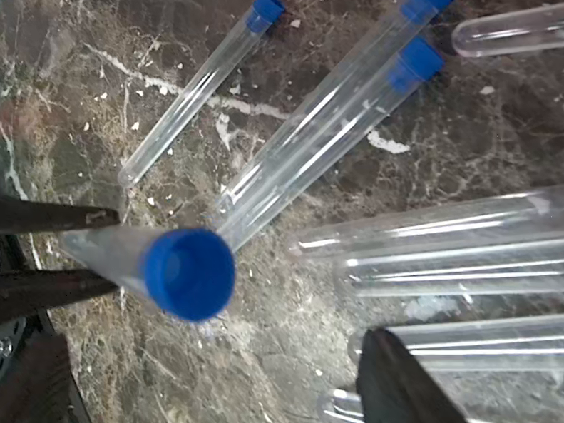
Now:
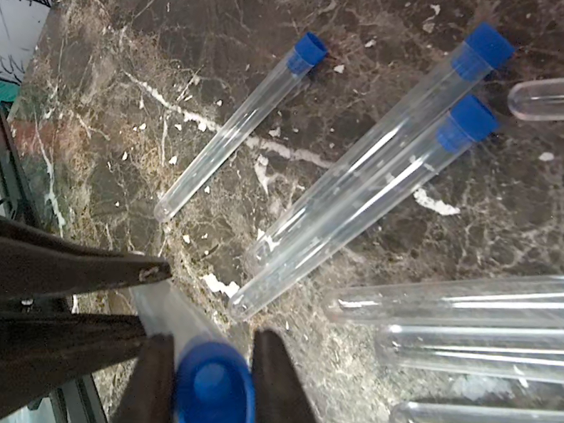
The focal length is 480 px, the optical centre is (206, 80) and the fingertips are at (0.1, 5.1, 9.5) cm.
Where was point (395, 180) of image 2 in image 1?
[349, 124]
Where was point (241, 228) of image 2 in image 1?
[204, 185]
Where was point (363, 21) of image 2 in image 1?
out of view
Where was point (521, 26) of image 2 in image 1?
out of view
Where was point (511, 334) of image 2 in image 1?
[456, 255]
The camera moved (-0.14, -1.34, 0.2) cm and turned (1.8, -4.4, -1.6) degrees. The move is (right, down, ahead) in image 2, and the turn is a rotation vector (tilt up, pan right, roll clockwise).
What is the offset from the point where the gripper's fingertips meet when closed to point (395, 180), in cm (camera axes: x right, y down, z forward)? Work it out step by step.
Match in image 1: (349, 124)
Lens distortion: small, but non-square pixels can throw off triangulation
Depth by eye: about 20.7 cm
Right of the camera: about 8.2 cm
Down from the camera: about 4.0 cm
From the fingertips = (right, down, depth) - fingertips = (8.2, 4.0, 20.7) - (0.1, 5.1, 9.5) = (8.1, -1.1, 11.2) cm
Between the fingers? no
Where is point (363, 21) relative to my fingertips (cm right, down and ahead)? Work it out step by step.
Match in image 1: out of view, so can't triangulate
Depth by eye: about 24.8 cm
Right of the camera: about 8.2 cm
Down from the camera: about -2.9 cm
From the fingertips = (right, down, depth) - fingertips = (8.2, -2.9, 24.8) - (0.1, 5.1, 9.5) = (8.1, -8.0, 15.3) cm
Between the fingers? no
